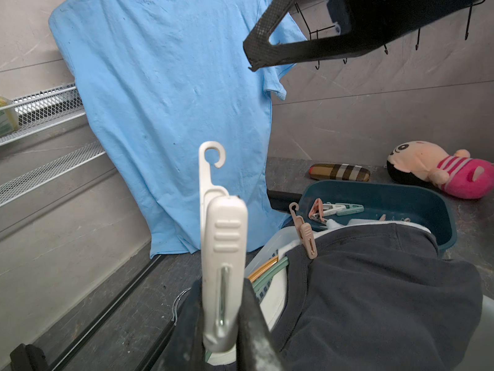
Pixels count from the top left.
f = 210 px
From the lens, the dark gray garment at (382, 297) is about 20 cm away.
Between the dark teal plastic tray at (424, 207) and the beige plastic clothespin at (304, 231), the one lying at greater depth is the dark teal plastic tray.
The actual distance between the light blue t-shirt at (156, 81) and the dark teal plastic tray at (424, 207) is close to 59 cm.
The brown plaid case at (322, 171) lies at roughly 62 cm from the camera.
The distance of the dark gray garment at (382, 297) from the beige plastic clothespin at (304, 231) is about 10 cm.
